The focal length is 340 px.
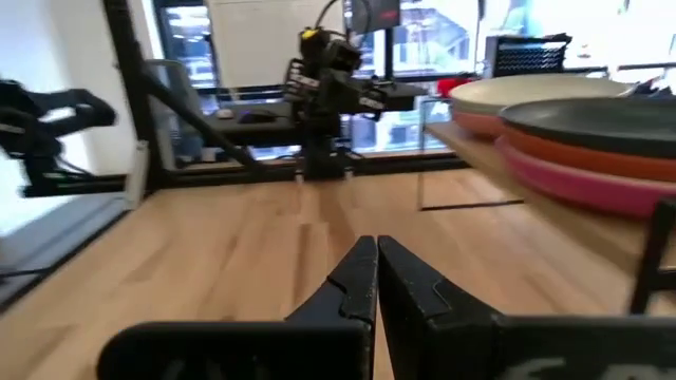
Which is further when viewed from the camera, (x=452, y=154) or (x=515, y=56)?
(x=515, y=56)

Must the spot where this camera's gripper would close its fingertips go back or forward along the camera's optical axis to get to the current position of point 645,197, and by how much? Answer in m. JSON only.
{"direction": "forward", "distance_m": 0.074}

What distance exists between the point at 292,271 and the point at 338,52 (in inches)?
14.49

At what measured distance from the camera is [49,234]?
21.54 inches

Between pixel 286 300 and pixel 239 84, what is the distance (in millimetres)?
3128

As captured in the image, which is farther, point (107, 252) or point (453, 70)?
point (453, 70)

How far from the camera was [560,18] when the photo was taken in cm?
317.0

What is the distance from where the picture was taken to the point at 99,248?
1.636 feet

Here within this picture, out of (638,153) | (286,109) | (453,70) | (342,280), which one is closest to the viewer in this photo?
(342,280)

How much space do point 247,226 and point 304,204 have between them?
0.116 meters

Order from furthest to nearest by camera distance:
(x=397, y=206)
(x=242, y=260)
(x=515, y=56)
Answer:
(x=515, y=56), (x=397, y=206), (x=242, y=260)

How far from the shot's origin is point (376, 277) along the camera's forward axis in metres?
0.076

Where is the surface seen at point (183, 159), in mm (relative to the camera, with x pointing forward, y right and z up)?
(820, -389, 71)

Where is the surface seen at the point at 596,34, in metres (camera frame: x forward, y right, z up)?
(3.194, 2.367, 1.463)

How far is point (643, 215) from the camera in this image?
191mm

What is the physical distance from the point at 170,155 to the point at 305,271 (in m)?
0.506

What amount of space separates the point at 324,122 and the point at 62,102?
1.993 ft

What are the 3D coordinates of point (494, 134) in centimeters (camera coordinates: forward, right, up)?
(37.7, 16.5, 6.1)

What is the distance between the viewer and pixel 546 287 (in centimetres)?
37.3

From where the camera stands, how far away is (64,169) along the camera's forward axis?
753 millimetres

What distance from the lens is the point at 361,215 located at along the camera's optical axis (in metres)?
0.570

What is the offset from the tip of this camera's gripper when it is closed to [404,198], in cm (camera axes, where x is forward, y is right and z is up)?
(52.2, 9.8, 0.1)

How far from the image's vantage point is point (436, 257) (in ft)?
1.452

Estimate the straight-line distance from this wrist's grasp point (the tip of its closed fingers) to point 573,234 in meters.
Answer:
0.167

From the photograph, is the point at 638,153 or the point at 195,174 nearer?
the point at 638,153

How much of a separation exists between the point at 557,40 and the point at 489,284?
7.549 ft

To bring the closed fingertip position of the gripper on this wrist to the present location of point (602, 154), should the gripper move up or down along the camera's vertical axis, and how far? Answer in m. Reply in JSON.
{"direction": "up", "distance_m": 0.038}
